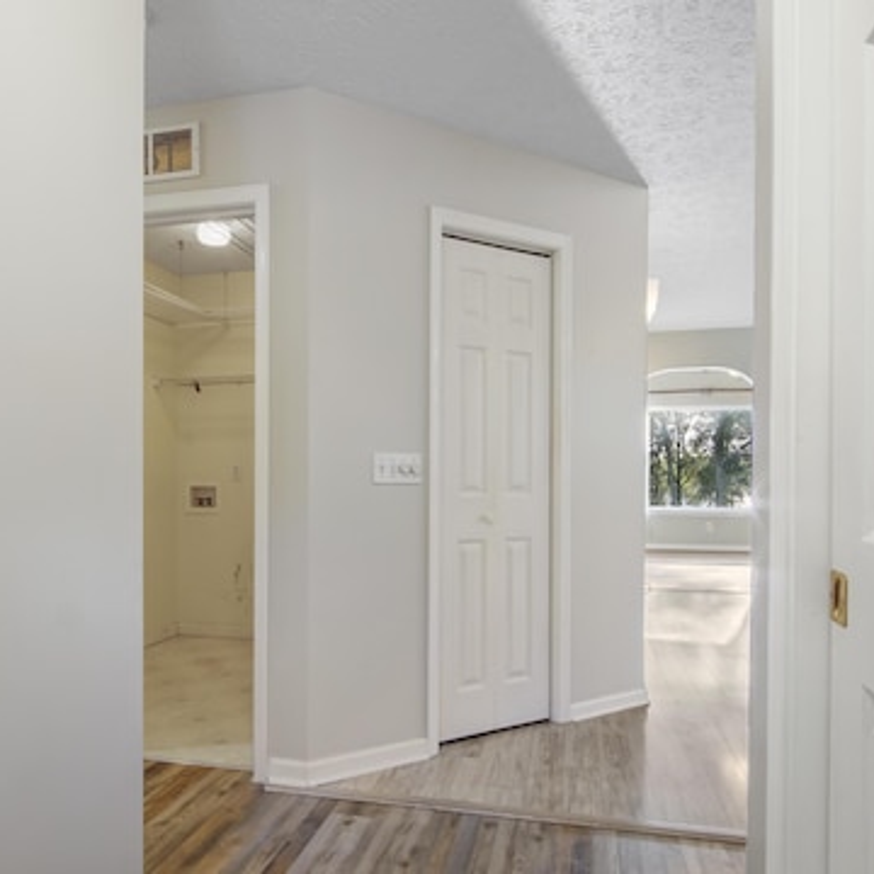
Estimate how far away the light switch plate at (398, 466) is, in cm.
259.6
